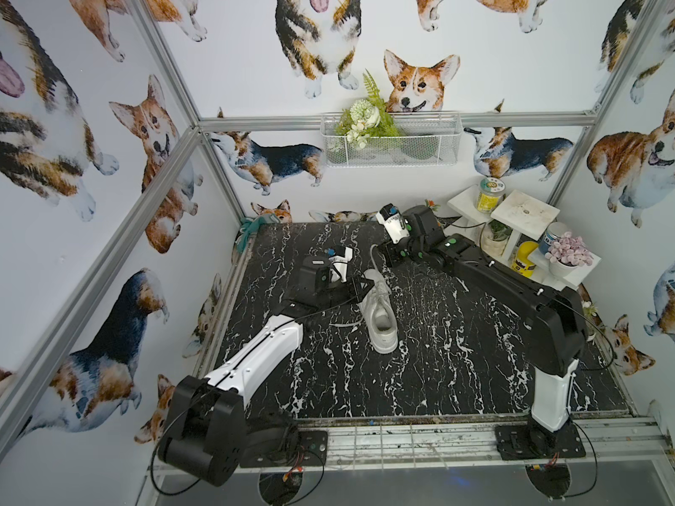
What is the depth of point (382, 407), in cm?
81.6
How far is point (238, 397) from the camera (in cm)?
42.3
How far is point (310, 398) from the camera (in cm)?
83.3
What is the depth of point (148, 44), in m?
0.76
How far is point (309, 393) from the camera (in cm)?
83.8
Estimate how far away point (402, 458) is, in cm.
74.3
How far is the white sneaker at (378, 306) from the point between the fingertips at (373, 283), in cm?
10.6
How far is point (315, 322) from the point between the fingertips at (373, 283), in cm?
22.8
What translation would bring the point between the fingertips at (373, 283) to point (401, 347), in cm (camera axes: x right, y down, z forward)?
7.8, 19.7, 9.1
